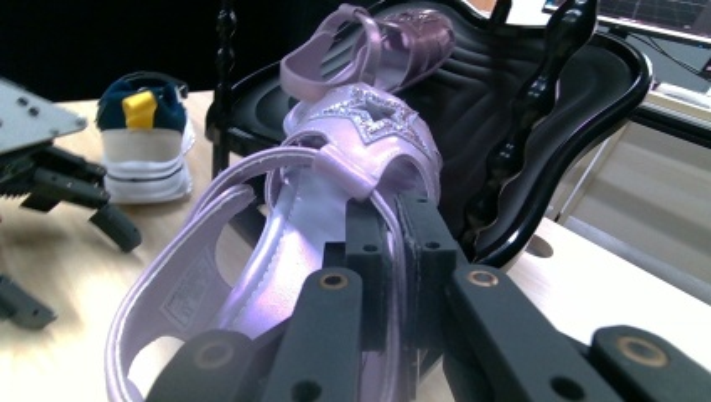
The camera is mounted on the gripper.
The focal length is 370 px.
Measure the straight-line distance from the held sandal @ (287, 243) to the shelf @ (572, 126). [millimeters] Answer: Just about 239 mm.
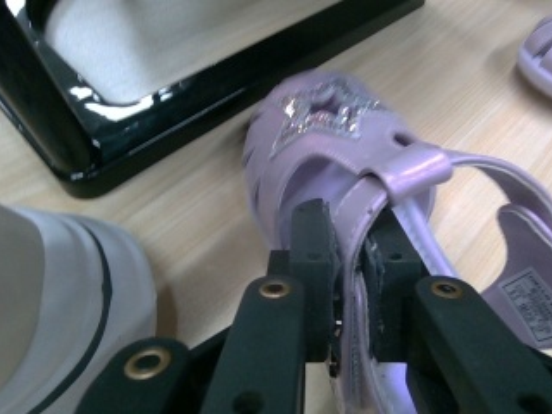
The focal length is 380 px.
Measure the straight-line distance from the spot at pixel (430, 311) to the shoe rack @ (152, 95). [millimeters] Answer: Just about 167 mm.
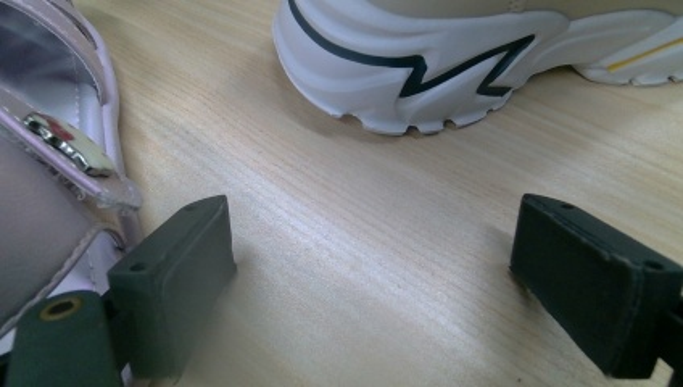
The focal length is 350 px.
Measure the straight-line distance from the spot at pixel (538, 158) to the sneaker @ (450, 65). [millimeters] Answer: Just about 46 mm.
